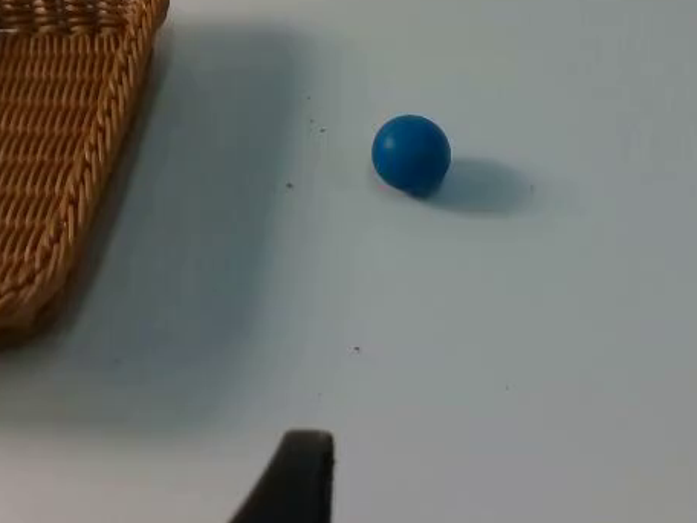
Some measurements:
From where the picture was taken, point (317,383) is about 44 centimetres away.
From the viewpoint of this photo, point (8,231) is 50 centimetres away.
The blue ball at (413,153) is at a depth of 48 centimetres.
